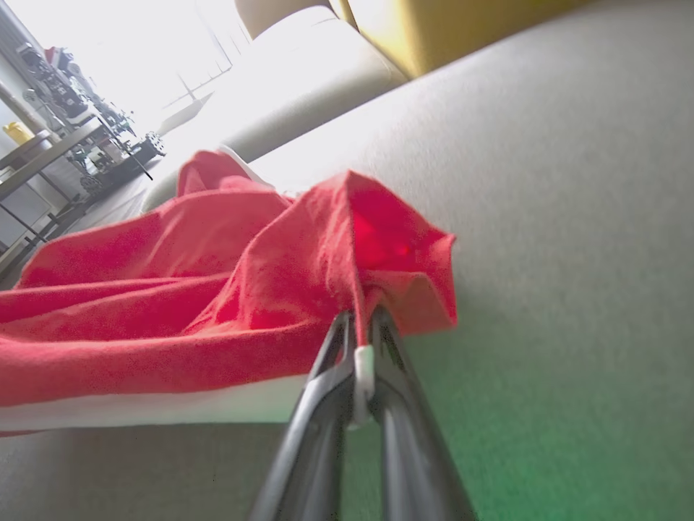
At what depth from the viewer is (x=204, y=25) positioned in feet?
11.26

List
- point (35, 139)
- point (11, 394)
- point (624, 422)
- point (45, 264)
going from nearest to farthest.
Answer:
1. point (624, 422)
2. point (11, 394)
3. point (45, 264)
4. point (35, 139)

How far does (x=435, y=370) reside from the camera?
0.15 meters

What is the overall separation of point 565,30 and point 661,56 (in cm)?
14.2

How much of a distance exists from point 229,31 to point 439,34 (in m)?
3.68

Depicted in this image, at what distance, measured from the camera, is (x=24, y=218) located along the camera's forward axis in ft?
7.77

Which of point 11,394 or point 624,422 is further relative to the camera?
point 11,394

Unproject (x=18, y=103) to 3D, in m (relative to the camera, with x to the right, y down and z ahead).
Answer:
(-2.527, -1.206, 2.792)

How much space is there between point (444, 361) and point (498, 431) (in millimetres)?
34

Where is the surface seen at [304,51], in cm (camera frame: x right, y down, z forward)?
(-11.7, -57.6, 103.1)

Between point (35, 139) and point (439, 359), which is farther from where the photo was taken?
point (35, 139)

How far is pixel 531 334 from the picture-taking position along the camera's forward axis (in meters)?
0.14

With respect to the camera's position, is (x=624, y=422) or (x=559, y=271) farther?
(x=559, y=271)

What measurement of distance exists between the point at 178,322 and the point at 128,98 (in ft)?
14.45

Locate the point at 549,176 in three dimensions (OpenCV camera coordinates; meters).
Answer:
(0.109, -0.045, 0.191)

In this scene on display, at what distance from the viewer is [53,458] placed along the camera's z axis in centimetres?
20.8

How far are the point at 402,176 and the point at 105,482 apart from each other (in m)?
0.26

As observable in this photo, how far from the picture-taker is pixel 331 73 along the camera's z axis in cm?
71.4

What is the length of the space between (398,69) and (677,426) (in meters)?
0.75

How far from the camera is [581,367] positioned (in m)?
0.12

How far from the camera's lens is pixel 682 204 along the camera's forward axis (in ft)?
0.47

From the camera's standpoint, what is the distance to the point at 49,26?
3261 mm

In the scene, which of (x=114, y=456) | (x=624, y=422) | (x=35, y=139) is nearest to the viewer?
(x=624, y=422)
